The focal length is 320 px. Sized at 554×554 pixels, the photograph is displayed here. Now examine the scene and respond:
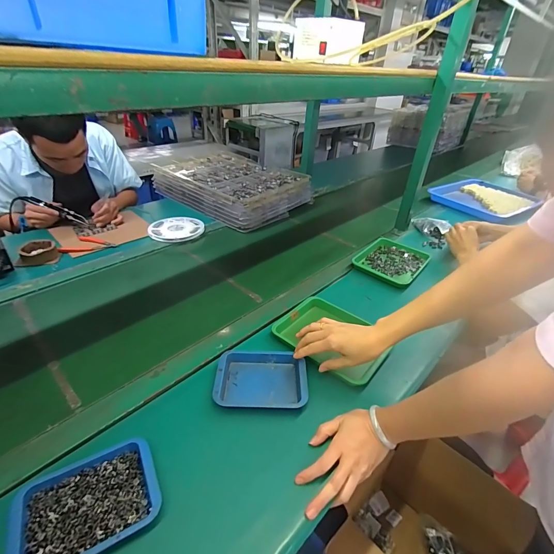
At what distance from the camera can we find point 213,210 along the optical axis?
1136 mm

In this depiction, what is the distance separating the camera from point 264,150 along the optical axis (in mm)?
2516

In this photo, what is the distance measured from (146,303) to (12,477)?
39.4 cm

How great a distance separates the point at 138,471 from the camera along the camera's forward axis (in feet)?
1.416

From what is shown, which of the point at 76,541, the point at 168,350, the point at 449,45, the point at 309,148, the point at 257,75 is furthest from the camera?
the point at 309,148

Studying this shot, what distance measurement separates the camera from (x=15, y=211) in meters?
1.076

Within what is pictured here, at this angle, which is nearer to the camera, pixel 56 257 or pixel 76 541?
pixel 76 541

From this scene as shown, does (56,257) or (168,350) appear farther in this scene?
(56,257)

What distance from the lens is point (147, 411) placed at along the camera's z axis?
51.3 cm

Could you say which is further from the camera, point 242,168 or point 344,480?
point 242,168

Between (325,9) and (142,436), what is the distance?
4.155ft

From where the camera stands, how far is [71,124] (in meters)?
0.861

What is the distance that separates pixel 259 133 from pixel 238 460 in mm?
2427

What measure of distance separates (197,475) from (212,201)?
0.866m

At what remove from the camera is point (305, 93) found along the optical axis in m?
0.547

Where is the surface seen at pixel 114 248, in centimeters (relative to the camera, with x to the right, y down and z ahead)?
(-48.0, -8.3, 93.5)

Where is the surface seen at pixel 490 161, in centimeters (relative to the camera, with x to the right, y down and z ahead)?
(131.0, -70.8, 194.1)

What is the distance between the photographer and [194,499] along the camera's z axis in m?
0.418

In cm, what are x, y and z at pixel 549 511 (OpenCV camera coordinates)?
(39.3, 33.8, 45.7)

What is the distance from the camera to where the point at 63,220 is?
1045mm

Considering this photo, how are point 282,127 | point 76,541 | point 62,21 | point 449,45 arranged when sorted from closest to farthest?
1. point 62,21
2. point 76,541
3. point 449,45
4. point 282,127

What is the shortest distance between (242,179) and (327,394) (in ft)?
3.041

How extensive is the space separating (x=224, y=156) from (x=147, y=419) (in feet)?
4.220
